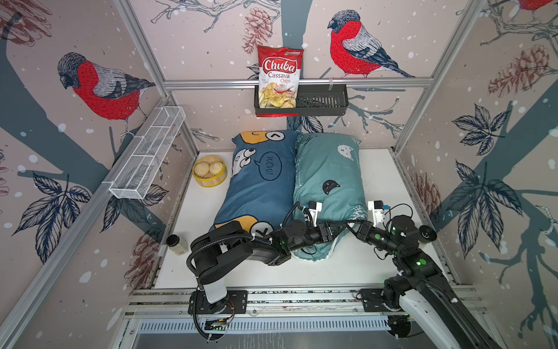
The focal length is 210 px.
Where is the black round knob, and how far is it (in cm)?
(425, 233), 78.9 cm
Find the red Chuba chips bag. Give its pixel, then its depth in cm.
(280, 69), 84.2 cm
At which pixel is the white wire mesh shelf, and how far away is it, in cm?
(129, 183), 70.6 cm
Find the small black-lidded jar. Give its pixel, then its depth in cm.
(173, 239), 80.0 cm
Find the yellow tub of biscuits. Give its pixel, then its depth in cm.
(209, 171), 108.6 cm
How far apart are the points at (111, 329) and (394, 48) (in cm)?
143.0
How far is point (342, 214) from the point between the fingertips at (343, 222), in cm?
4.9
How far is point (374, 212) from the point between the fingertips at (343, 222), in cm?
11.0
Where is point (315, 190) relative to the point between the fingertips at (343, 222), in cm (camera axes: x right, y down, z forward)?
-8.6, -10.0, 12.3
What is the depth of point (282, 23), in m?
0.806
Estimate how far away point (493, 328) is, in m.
0.700
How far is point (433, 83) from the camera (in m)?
0.933
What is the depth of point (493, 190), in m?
0.683
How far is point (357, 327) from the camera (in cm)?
70.3
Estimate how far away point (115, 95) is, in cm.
71.8
